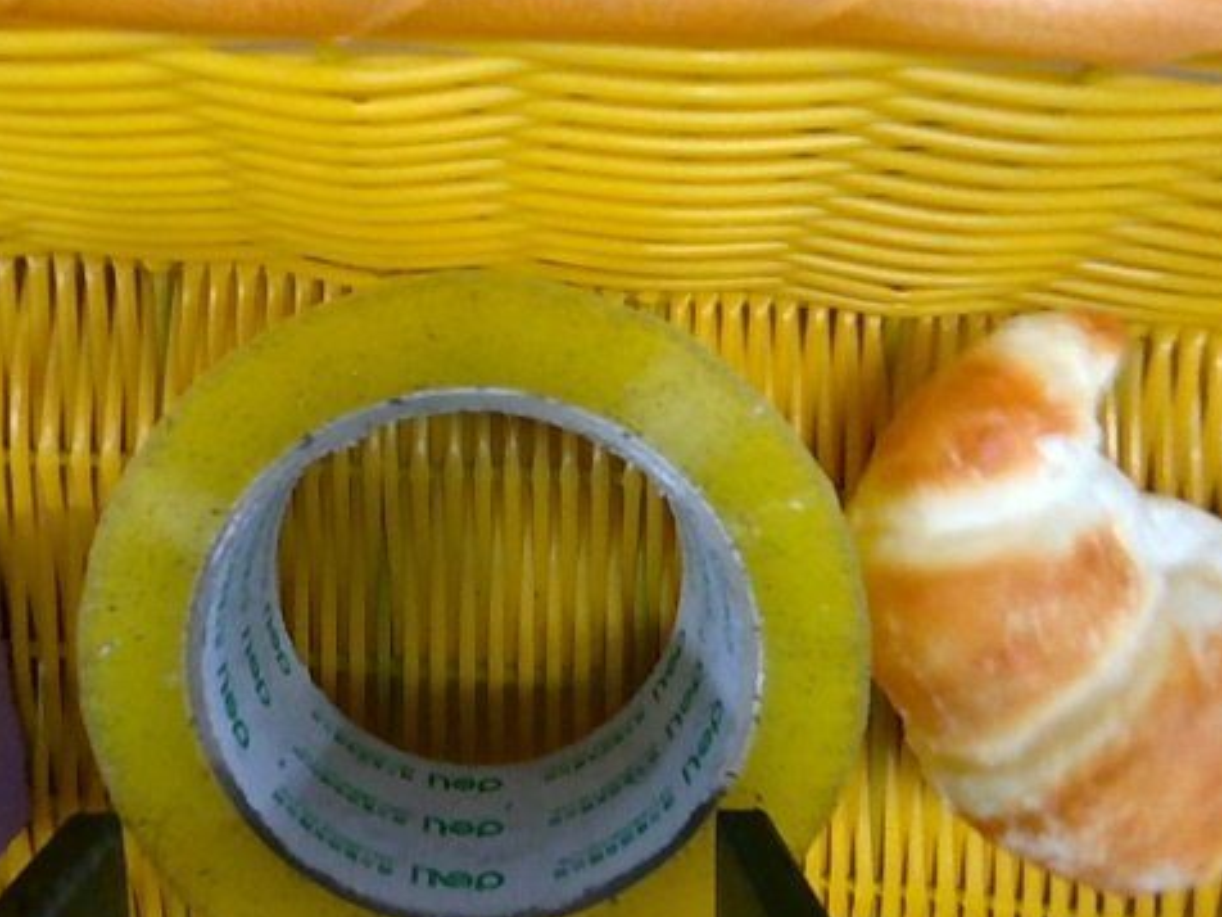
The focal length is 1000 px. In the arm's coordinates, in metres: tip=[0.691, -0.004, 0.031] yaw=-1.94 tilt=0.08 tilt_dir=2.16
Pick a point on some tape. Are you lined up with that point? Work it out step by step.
Tape: pixel (419, 887)
Spot straight below the gripper: (434, 745)
Error right in the image ≈ 0.000 m
Error up in the image ≈ -0.006 m
Image right, in the arm's axes = (cos(yaw), sin(yaw)) = (cos(-1.94), sin(-1.94)) = (-0.361, -0.933)
Image up, in the arm's axes = (-sin(yaw), cos(yaw)) = (0.933, -0.361)
Move = error right * image right + error up * image up = 0.000 * (-0.361, -0.933) + (-0.006) * (0.933, -0.361) = (-0.006, 0.002) m
Goal = tip + move = (0.691, -0.004) + (-0.006, 0.002) = (0.685, -0.002) m
Length of the move = sqrt((-0.006)^2 + 0.002^2) = 0.006 m
Lined up (within 0.02 m)? 0.006 < 0.02, so yes
